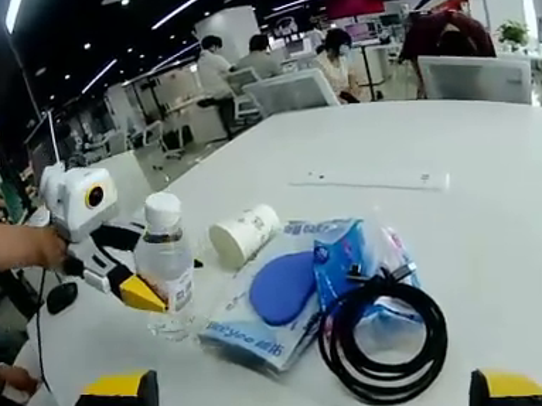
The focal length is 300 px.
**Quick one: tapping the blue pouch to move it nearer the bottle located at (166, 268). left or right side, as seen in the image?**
Right

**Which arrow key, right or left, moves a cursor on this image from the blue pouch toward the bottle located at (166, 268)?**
Left

